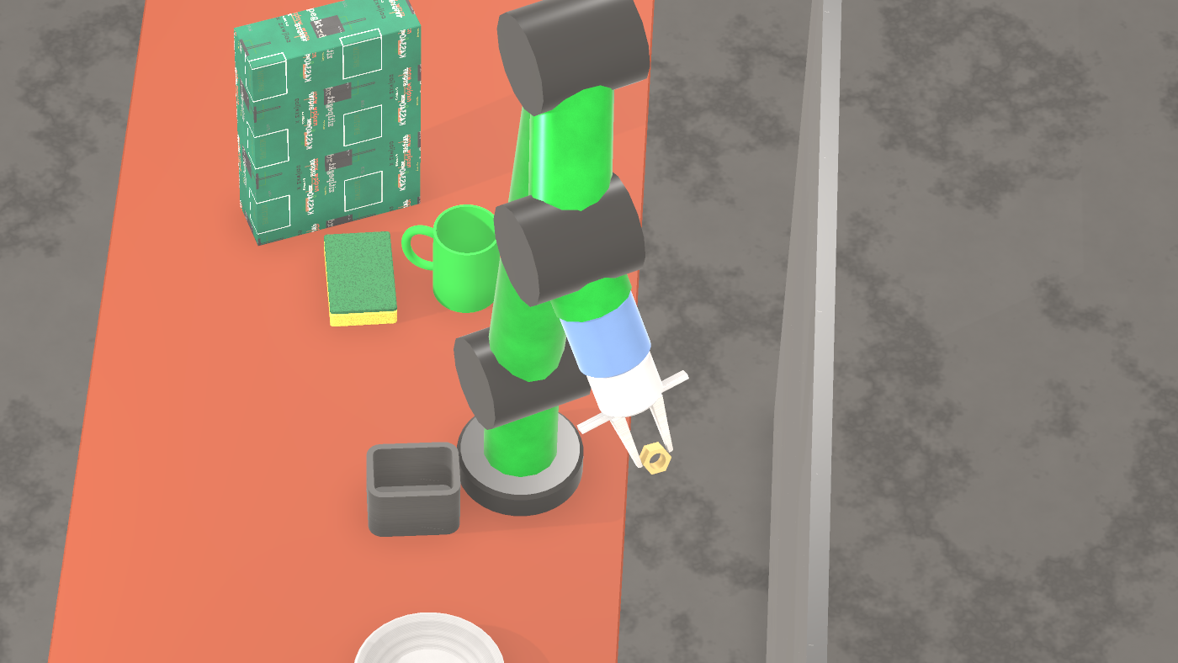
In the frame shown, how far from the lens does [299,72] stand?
5229 mm

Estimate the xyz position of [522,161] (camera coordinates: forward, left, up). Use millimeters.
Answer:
(4747, 63, 163)

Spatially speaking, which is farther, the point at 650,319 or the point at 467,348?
the point at 650,319

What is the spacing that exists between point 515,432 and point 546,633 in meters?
0.209

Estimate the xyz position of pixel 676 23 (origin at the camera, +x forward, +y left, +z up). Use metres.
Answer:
(6.787, -0.120, 0.421)

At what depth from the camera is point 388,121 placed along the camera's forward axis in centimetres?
533.9

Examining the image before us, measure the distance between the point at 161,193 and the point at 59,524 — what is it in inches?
33.83

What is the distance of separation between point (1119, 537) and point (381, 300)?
4.263 feet

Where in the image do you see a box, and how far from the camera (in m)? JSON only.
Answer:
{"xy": [328, 116], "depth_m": 5.298}

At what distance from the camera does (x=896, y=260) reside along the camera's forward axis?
6.523 m

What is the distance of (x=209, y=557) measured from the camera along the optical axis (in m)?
5.139

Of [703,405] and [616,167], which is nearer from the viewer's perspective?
[616,167]

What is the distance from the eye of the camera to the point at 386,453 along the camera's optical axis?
5159 mm

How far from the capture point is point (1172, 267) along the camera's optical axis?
6.529m

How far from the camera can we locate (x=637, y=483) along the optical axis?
246.84 inches

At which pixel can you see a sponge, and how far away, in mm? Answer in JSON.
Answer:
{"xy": [360, 278], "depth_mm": 5353}

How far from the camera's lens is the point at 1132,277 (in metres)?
6.516

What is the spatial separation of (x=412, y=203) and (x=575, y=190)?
86.5 centimetres

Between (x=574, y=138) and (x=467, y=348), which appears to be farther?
(x=467, y=348)
